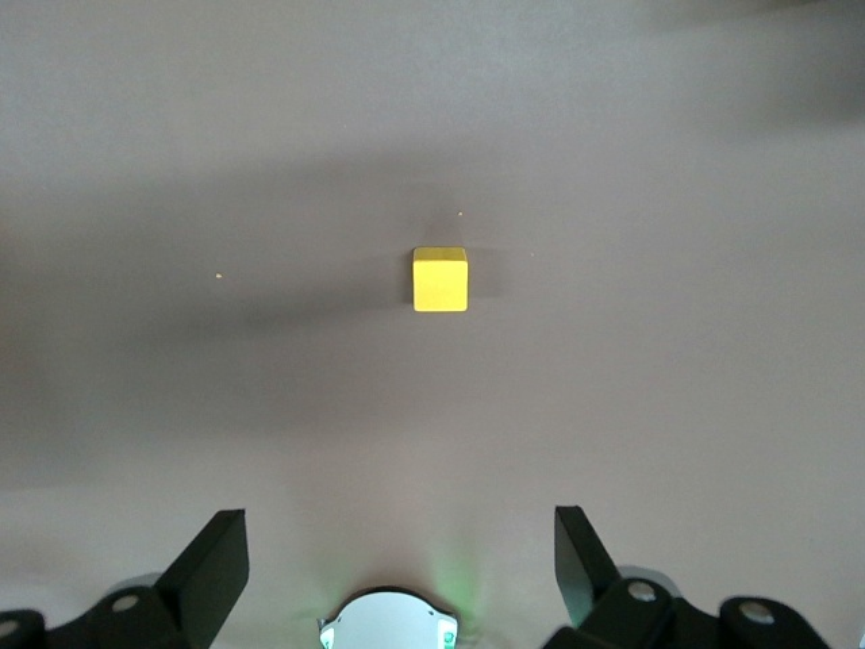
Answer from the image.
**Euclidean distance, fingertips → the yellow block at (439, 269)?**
332 mm

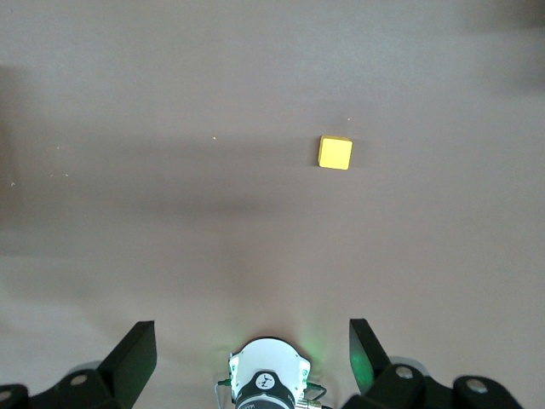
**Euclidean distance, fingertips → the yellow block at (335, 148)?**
443 mm

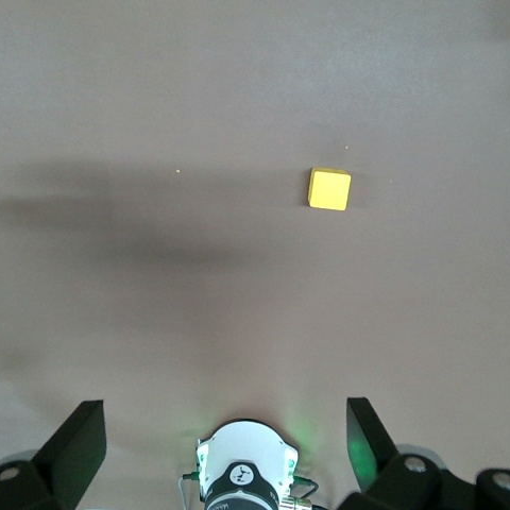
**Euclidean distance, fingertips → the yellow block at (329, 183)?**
440 mm

